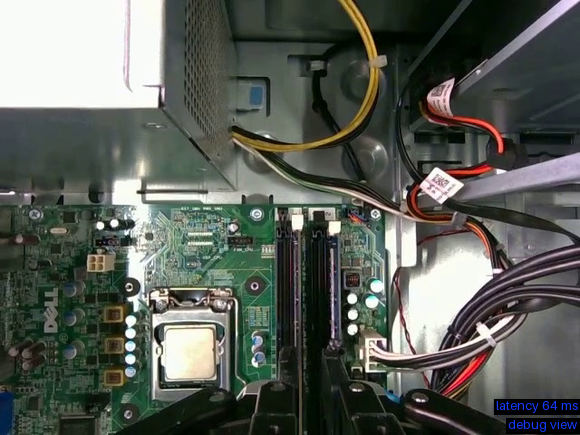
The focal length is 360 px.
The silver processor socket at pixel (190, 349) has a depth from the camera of 210 mm.
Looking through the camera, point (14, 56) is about 77 mm away.
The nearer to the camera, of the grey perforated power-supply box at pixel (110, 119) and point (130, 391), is the grey perforated power-supply box at pixel (110, 119).
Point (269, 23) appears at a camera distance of 216 mm.
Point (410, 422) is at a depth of 101 mm.
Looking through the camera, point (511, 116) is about 201 mm away.
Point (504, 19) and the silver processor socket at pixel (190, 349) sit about 219 mm from each other.
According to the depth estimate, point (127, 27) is 78 mm from the camera.
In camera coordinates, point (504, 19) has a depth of 135 mm.
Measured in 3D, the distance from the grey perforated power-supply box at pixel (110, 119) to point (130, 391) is 186 mm.
